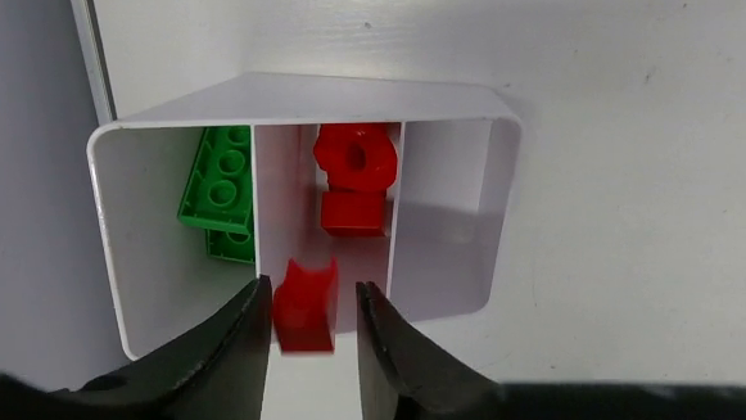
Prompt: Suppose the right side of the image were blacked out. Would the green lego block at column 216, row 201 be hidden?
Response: No

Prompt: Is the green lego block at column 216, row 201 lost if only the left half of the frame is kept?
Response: No

